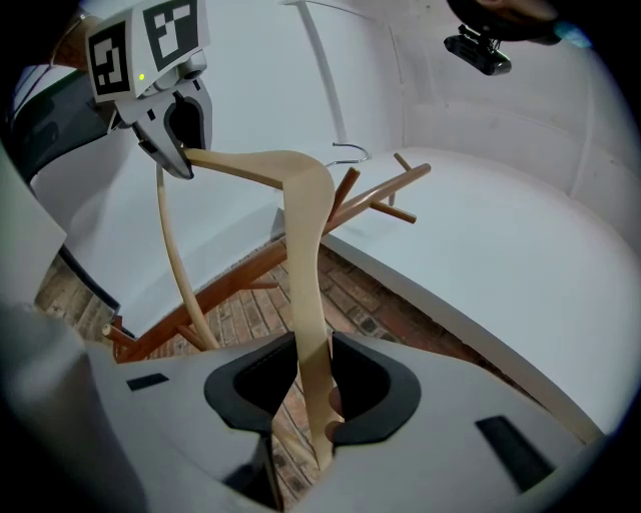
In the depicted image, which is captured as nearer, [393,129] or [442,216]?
[442,216]

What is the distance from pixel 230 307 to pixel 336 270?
1.516 ft

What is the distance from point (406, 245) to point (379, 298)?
177 mm

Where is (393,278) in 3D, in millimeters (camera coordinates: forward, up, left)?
(357, -54, -182)

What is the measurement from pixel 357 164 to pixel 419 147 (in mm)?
907

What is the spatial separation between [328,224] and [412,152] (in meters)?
1.481

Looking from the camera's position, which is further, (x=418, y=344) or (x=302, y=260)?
(x=418, y=344)

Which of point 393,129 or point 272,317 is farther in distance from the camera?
point 393,129

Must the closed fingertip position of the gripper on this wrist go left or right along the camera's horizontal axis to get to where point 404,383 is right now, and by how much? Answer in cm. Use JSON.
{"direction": "right", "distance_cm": 4.0}

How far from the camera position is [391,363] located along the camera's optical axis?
0.060 m

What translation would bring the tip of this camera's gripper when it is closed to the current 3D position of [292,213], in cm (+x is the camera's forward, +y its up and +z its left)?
(0.8, 8.6, 1.5)

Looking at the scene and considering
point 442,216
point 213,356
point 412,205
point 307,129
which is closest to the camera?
point 213,356

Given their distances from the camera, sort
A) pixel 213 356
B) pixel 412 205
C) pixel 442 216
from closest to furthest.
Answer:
pixel 213 356
pixel 442 216
pixel 412 205

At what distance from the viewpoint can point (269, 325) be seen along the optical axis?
1.531 feet

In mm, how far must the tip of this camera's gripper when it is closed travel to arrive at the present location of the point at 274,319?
433

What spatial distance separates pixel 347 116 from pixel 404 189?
31.73 inches

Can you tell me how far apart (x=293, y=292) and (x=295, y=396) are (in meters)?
0.379

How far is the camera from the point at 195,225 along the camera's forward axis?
0.648 meters

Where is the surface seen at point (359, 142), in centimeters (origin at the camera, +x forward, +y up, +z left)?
(100.8, 89.6, -30.1)

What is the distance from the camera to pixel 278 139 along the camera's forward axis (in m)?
0.756

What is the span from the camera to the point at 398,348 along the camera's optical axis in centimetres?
7.4

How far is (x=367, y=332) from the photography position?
1.241ft

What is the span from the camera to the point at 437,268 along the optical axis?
0.993 ft

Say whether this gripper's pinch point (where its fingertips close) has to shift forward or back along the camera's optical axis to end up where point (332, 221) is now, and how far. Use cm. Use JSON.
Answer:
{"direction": "forward", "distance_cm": 12.9}

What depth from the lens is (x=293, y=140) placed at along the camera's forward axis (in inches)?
31.56

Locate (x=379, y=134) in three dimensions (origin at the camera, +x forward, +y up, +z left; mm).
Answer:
(1067, 1068, -510)

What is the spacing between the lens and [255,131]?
0.673m
